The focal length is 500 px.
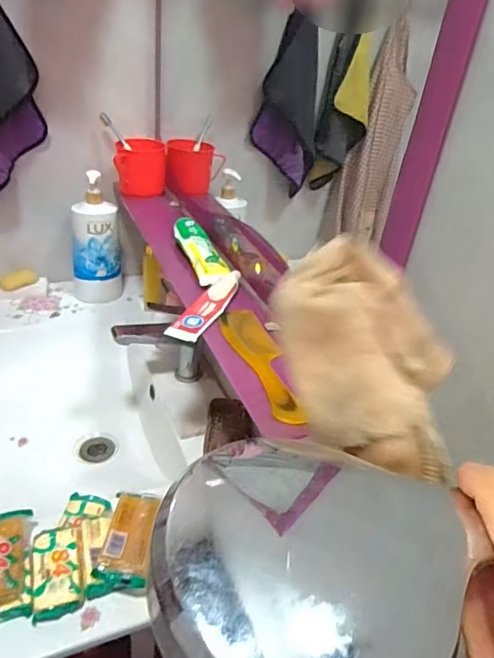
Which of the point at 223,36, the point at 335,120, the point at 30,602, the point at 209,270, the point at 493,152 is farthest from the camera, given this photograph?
the point at 335,120

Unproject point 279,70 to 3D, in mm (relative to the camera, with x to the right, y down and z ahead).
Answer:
(69, -554, 1063)

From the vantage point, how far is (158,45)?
3.147ft

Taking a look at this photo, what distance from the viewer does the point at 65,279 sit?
3.764 feet

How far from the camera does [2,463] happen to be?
0.865 metres

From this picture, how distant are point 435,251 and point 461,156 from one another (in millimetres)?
69

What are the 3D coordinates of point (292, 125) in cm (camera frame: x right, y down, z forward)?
(10.4, -46.5, 113.3)

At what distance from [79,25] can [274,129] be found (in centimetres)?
44.0

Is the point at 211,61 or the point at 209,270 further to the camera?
the point at 211,61

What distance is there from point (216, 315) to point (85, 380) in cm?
50.0

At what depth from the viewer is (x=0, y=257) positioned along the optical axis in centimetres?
106.6

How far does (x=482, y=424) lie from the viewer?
0.356 m

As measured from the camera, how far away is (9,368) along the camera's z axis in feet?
3.101

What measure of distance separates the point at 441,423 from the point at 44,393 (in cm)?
79.8

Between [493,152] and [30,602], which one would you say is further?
[30,602]

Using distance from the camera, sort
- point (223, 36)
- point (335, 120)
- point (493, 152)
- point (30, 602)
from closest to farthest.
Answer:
point (493, 152) < point (30, 602) < point (223, 36) < point (335, 120)

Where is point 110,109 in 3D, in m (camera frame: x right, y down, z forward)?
(-0.272, -0.437, 0.989)

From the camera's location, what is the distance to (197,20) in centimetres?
97.0

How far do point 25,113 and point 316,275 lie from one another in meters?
0.857

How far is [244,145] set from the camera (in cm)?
112.1

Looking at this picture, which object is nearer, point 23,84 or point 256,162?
point 23,84

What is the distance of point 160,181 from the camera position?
3.256 ft

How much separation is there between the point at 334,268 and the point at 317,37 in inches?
37.38
